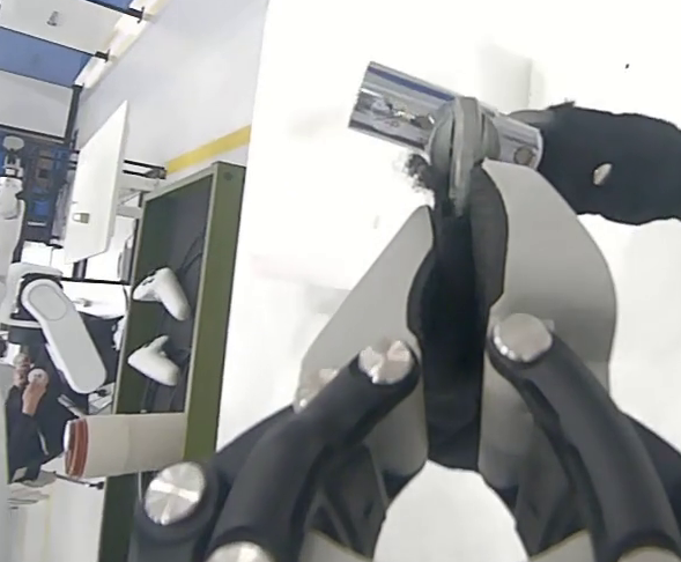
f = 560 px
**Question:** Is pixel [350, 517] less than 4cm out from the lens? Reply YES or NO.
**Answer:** NO

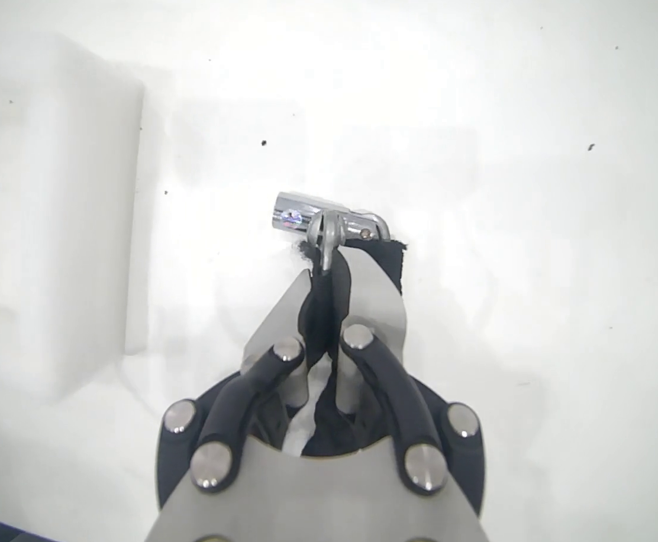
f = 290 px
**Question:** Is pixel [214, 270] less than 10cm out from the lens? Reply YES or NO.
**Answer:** NO

